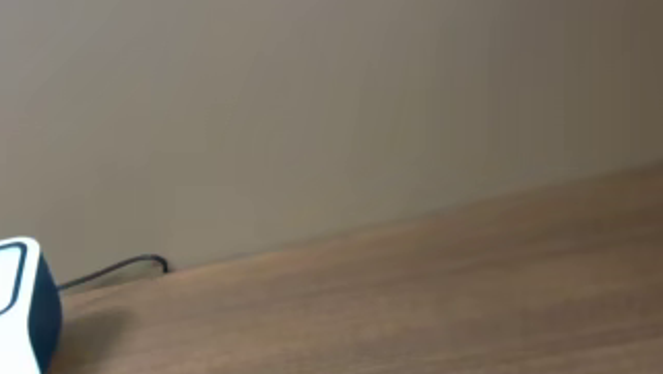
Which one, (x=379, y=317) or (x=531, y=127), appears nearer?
(x=379, y=317)

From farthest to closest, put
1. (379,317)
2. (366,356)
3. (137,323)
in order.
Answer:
1. (137,323)
2. (379,317)
3. (366,356)

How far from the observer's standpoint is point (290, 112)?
59.2 cm

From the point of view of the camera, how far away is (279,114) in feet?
1.94

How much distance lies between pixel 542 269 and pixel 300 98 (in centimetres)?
24.3

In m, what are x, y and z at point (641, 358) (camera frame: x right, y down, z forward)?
(0.178, 0.099, 0.392)

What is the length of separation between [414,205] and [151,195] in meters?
0.24

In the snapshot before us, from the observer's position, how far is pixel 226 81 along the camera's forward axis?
22.70 inches

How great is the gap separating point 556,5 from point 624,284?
0.25 meters

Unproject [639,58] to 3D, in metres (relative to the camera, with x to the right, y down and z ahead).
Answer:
(0.263, -0.108, 0.611)

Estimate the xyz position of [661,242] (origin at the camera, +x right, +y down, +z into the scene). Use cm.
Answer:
(24.3, 4.3, 51.4)

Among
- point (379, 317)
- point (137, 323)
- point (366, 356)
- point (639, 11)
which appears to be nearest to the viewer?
point (366, 356)

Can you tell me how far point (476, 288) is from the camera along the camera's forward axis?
500 mm

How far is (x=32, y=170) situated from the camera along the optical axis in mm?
583

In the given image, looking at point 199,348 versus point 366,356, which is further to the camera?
point 199,348

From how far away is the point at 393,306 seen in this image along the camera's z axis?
49.6cm

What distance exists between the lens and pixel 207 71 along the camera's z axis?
572 mm

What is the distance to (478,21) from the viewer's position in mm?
584

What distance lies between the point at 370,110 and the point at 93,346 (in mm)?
309

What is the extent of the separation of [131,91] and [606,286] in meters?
0.40

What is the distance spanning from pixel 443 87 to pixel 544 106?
93 mm

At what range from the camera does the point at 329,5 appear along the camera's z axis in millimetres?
565

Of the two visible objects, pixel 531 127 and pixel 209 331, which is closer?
pixel 209 331
